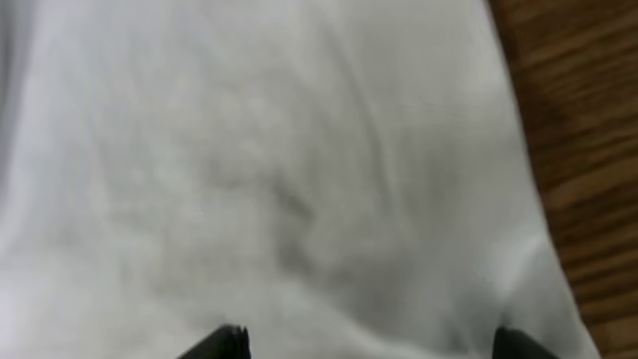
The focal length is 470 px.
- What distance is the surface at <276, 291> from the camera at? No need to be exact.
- About 0.12 meters.
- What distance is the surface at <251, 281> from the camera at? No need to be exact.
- About 0.12 meters.
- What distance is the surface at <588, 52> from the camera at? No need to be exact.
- About 0.07 meters.
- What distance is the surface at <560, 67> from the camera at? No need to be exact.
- About 0.07 meters.
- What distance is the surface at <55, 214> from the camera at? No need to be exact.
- About 0.14 meters.
